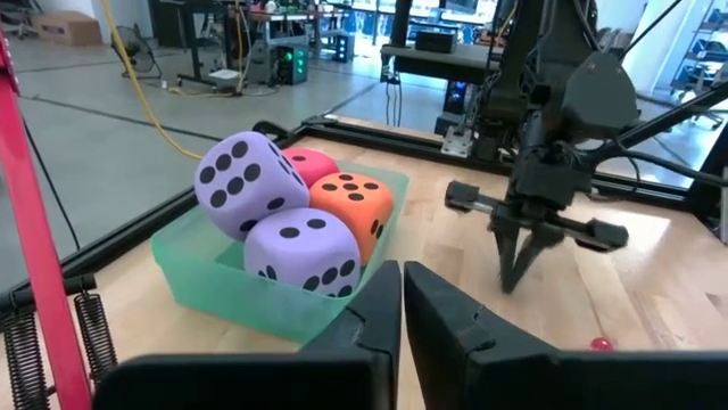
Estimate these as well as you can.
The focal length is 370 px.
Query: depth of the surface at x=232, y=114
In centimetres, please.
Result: About 335.5 cm.
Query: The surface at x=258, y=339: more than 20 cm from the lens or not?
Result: Yes.
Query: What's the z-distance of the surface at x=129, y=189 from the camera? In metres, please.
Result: About 2.118 m.
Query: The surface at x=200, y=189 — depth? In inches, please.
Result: About 13.0 in.
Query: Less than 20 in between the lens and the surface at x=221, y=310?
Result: Yes.
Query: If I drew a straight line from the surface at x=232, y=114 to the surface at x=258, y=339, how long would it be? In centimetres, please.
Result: About 338.5 cm.
